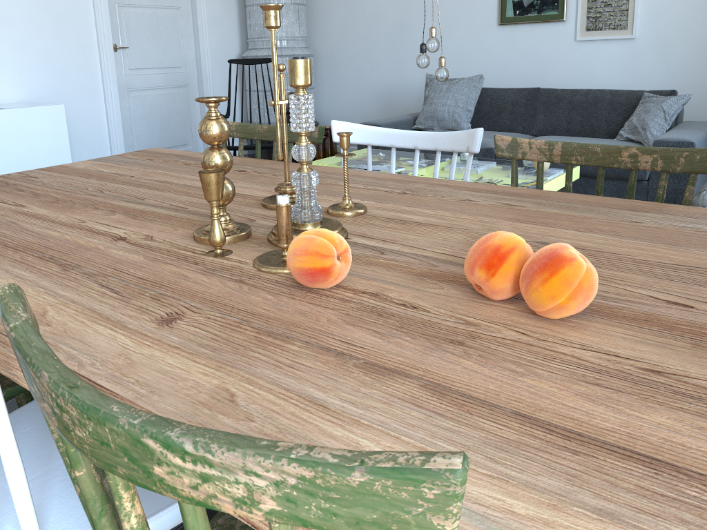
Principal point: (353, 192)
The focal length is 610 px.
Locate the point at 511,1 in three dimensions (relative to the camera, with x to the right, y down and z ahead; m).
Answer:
(1.31, -1.58, 5.04)

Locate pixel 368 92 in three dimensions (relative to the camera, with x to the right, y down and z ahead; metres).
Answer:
(0.15, -1.00, 6.08)

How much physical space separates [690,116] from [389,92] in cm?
261

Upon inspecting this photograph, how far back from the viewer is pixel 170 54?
5674mm

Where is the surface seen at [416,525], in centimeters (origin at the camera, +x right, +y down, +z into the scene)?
(3, 17, 31)

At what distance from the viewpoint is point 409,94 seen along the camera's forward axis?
5.80 m

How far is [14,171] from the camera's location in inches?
160

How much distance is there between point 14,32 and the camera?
4497 millimetres

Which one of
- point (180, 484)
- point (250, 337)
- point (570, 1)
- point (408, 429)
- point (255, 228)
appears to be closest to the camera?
point (180, 484)

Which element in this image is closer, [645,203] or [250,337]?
[250,337]

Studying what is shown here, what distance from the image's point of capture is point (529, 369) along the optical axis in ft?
1.97

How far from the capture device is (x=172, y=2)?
5622 millimetres

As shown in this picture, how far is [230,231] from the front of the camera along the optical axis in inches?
41.4

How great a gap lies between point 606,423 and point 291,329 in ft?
1.13

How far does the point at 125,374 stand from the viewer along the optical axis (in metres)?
0.60

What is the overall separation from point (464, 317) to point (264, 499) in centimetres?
43

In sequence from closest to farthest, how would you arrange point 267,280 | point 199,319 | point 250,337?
1. point 250,337
2. point 199,319
3. point 267,280

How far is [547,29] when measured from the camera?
4911mm

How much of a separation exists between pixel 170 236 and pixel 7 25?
423 centimetres

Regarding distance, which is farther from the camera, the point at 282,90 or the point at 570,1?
the point at 570,1

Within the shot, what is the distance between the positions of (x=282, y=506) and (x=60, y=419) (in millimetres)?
186

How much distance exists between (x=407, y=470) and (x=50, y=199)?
4.41ft

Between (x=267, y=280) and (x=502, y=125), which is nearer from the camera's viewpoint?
(x=267, y=280)
